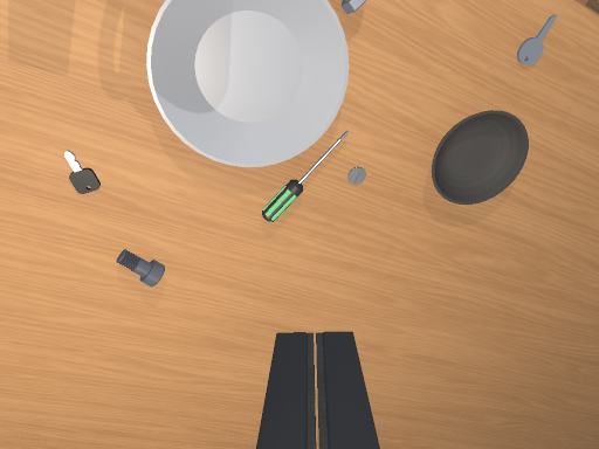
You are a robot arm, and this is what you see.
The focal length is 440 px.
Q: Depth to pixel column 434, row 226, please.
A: approx. 487mm
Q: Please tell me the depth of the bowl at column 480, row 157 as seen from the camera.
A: approx. 445mm
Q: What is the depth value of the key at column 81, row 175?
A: approx. 388mm
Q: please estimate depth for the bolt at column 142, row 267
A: approx. 430mm
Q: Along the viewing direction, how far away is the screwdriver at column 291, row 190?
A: approx. 416mm
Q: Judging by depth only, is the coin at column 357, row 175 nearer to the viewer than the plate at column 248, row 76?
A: no
